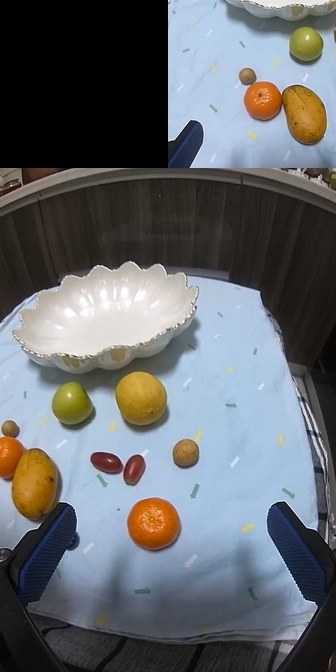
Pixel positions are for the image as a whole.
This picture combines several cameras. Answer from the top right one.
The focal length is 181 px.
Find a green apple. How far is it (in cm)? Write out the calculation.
Position in the image: (305, 43)
Edge pixels: (306, 26), (306, 61)
Apparent span = 61 - 26 = 35 px
Real span ≈ 4.9 cm
Depth = focal length · real span / apparent span = 181 · 4.9 / 35 = 25.3 cm
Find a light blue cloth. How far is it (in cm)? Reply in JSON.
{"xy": [205, 60], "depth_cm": 27.9}
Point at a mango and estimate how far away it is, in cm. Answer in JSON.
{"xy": [305, 112], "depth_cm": 19.8}
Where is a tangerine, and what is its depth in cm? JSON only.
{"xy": [263, 99], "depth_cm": 20.8}
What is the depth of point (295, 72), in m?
0.259
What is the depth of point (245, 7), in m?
0.257
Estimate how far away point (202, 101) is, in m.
0.246
